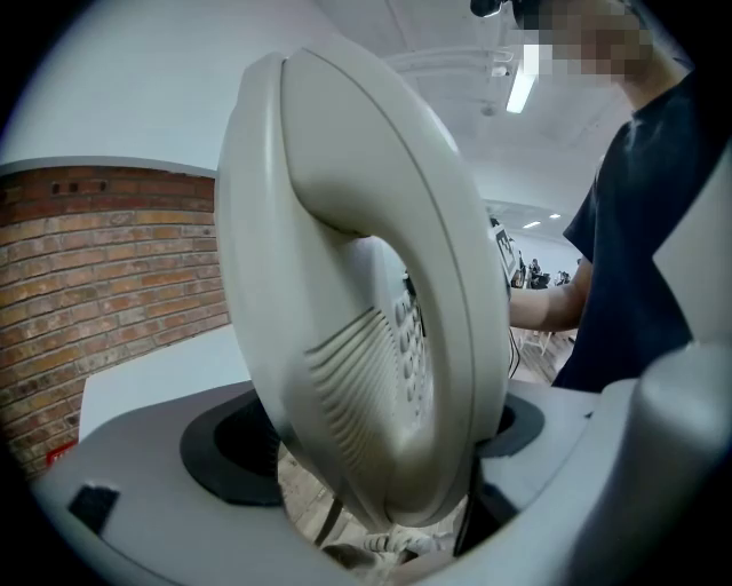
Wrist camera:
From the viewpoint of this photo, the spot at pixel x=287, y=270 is 1.9 inches away.
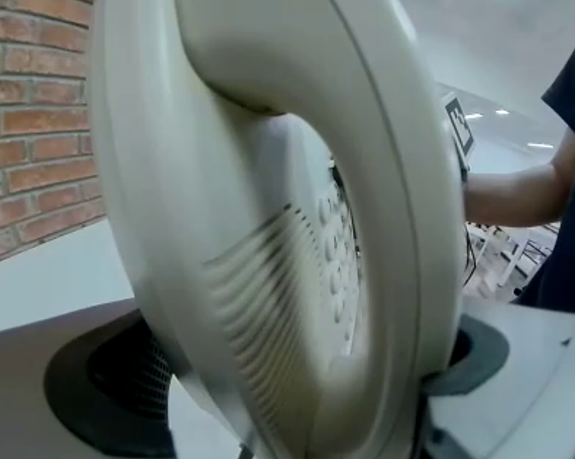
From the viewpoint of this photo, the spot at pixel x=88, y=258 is 15.7 inches away.
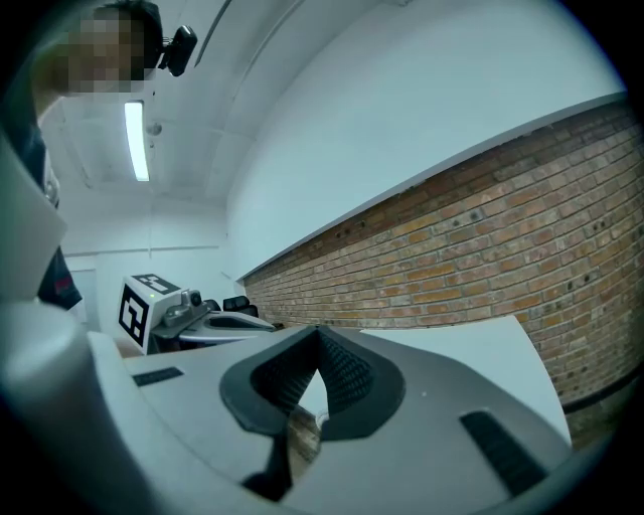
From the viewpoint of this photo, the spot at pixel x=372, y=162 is 25.2 inches away.
